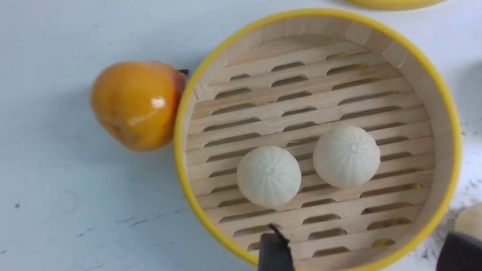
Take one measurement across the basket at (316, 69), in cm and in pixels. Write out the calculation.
Actual size ≈ 21.3 cm
Opposite edges: (181, 101), (455, 183)
Size in pixels = √((455 − 181)² + (183 − 101)²) = 286 px
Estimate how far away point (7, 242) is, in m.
0.39
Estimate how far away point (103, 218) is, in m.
0.38
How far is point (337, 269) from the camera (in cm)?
30.4
